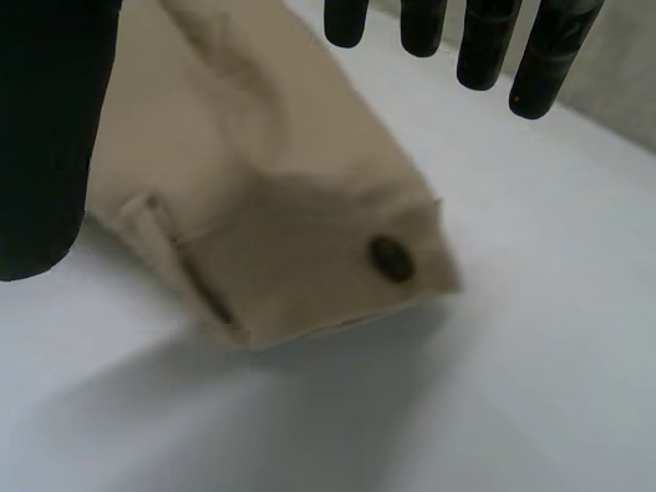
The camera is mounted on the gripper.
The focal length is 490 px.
What distance is pixel [623, 147] from the camera at (m)? Return JSON.
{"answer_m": 0.565}

Judging from the image, how far is pixel [623, 147] from pixel [574, 187] (m)? Return JSON.
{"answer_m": 0.159}

Identify the one closer to the camera: pixel [581, 123] or pixel [574, 187]. Return JSON.
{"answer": "pixel [574, 187]"}

